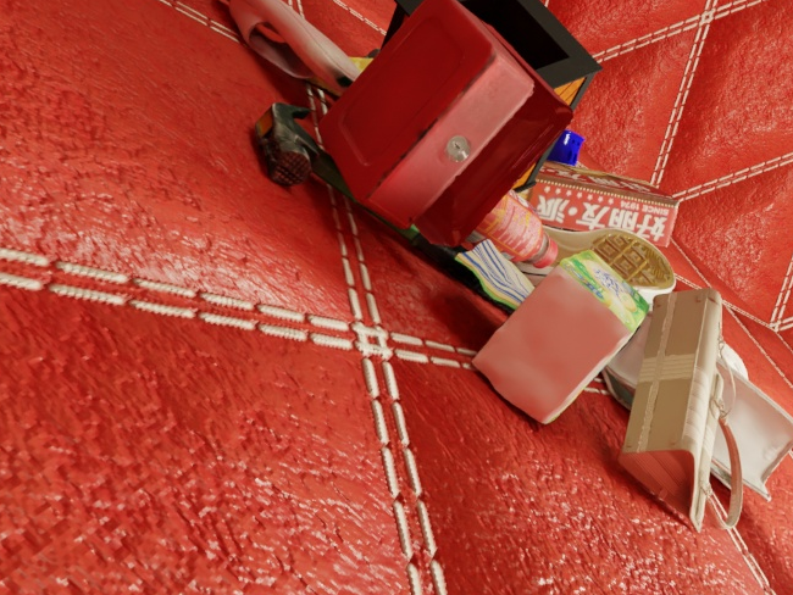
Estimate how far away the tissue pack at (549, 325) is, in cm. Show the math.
Edges: (618, 274), (505, 399)
True size across the line of sight ≈ 13.6 cm
Size in pixels = √((618 - 505)² + (399 - 274)²) = 169 px
Focal length ≈ 1120 px
Distance = focal length × true size / size in pixels = 1120 × 13.6 / 169 = 90.1 cm
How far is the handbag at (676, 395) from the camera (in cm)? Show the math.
Edges: (708, 288), (674, 511)
True size across the line of sight ≈ 19.6 cm
Size in pixels = √((708 - 674)² + (511 - 288)²) = 226 px
Distance = focal length × true size / size in pixels = 1120 × 19.6 / 226 = 97.1 cm
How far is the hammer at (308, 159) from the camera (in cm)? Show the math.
Edges: (258, 118), (517, 308)
True size across the line of sight ≈ 27.3 cm
Size in pixels = √((517 - 258)² + (308 - 118)²) = 321 px
Distance = focal length × true size / size in pixels = 1120 × 27.3 / 321 = 95.3 cm
